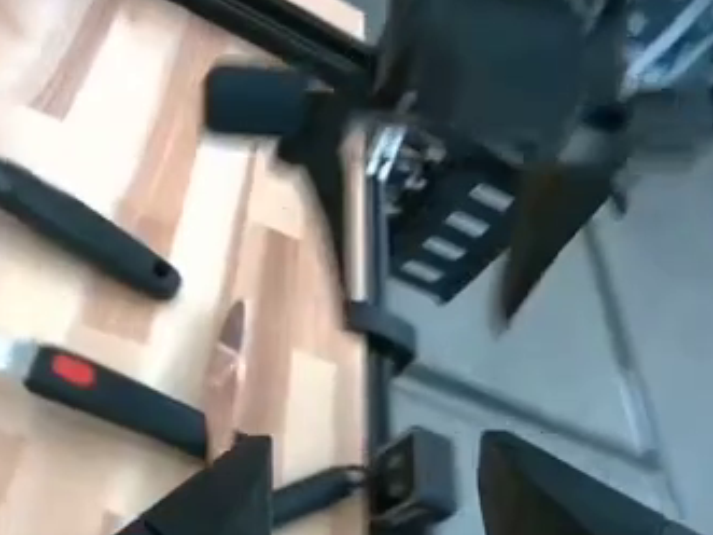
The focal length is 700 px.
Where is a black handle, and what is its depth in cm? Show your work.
Location: (70, 380)
Edges: (33, 365), (205, 434)
Size in pixels = sqrt((205 - 33)^2 + (434 - 365)^2) = 185 px
True size: about 8.9 cm
Depth = focal length * true size / size in pixels = 700 * 8.9 / 185 = 33.7 cm
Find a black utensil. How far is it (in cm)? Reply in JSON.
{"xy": [46, 208], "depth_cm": 38.3}
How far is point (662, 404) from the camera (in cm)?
225.2
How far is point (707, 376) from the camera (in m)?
2.502
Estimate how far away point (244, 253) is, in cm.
47.9
